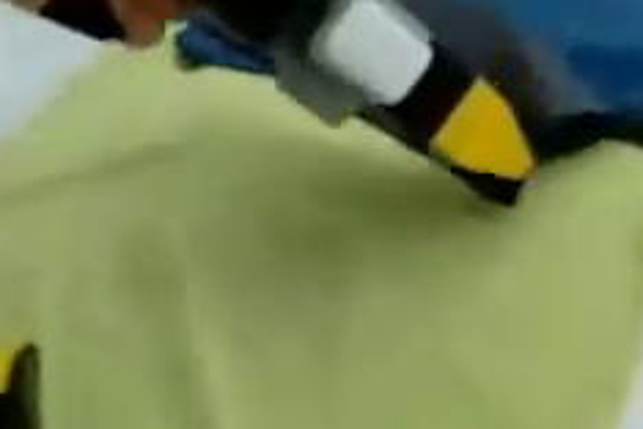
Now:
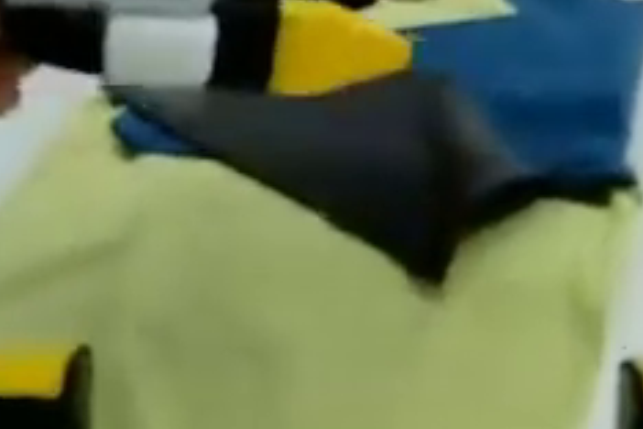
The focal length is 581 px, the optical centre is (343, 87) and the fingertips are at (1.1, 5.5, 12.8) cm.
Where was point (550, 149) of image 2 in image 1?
[618, 94]
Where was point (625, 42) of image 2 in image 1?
out of view
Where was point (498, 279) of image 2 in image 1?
[564, 209]
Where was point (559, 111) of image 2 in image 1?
[625, 62]
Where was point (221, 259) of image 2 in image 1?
[280, 169]
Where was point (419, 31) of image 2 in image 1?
out of view
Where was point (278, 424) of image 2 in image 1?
[330, 335]
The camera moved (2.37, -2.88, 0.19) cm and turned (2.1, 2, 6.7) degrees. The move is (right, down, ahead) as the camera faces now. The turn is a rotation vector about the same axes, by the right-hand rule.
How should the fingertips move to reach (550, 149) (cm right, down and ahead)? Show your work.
Match in image 1: (618, 94)
Lens distortion: too large to triangulate
Depth by eye ≈ 24.5 cm
Right of the camera ≈ 9.2 cm
Down from the camera ≈ 2.7 cm
From the fingertips = (right, down, depth) − fingertips = (9.2, 2.7, 24.5) − (1.1, 5.5, 12.8) = (8.1, -2.8, 11.7) cm
Between the fingers? no
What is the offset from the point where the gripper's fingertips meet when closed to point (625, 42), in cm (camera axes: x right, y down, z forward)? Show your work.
Match in image 1: out of view, so can't triangulate
Depth by eye ≈ 28.6 cm
Right of the camera ≈ 15.2 cm
Down from the camera ≈ -2.4 cm
From the fingertips = (right, down, depth) − fingertips = (15.2, -2.4, 28.6) − (1.1, 5.5, 12.8) = (14.1, -7.9, 15.8) cm
Between the fingers? no
